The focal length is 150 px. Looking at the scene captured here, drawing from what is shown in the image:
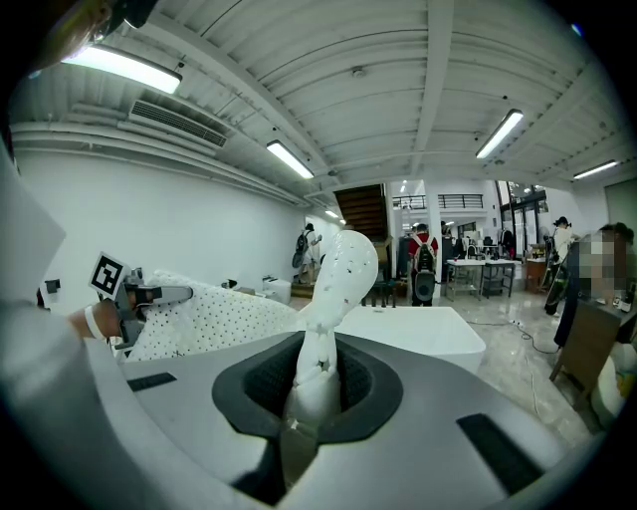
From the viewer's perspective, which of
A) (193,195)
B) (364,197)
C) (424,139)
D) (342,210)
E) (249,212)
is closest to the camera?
(424,139)

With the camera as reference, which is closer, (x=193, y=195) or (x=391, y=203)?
(x=193, y=195)

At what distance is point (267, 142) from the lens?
6.303 feet

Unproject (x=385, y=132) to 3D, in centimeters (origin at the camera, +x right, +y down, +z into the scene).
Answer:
(104.4, -185.1, 177.1)

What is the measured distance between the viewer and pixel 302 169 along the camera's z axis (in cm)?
229.8

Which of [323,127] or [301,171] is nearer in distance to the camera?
[323,127]

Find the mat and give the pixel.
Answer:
(212, 325)

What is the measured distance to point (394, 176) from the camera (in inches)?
112.63

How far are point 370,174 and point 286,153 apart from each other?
218.6 cm

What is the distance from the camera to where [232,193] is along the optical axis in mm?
2564

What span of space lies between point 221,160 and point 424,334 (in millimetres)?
3557

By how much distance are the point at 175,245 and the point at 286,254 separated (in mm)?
2616

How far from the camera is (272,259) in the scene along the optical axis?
3560mm

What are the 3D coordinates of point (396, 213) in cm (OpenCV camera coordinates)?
(209.3, -111.0, 357.2)

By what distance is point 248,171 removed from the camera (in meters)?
2.707

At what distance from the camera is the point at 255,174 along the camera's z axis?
9.451 feet

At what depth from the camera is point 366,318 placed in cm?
121.8

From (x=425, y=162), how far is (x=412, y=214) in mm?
1693
